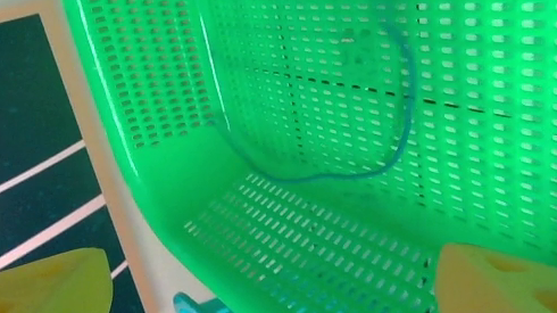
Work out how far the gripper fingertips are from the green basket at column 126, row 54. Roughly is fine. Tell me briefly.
The distance separating the green basket at column 126, row 54 from the fingertips is 27 centimeters.
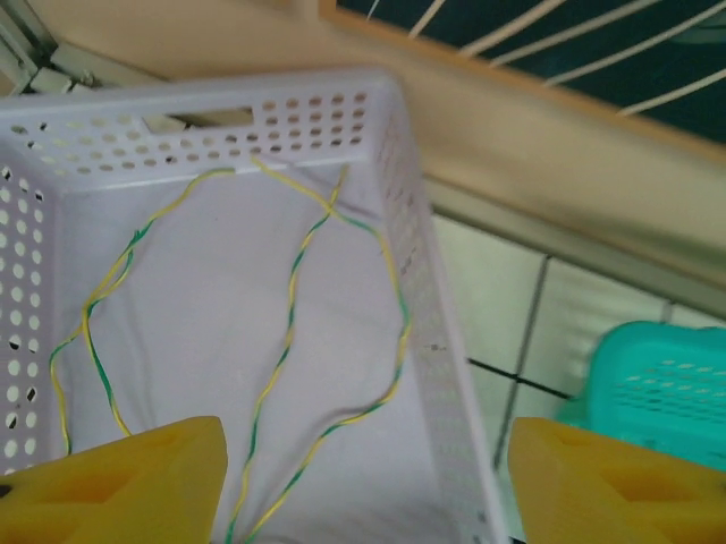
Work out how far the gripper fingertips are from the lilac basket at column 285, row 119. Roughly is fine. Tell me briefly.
The distance separating the lilac basket at column 285, row 119 from the fingertips is 25 centimeters.
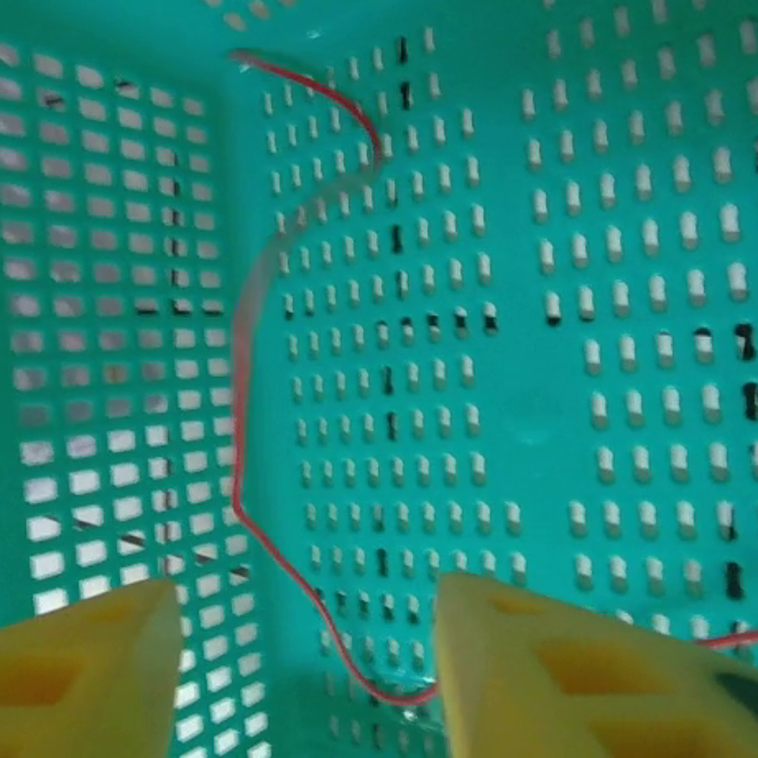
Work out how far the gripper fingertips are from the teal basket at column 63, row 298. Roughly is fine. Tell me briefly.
The distance separating the teal basket at column 63, row 298 from the fingertips is 14 centimeters.
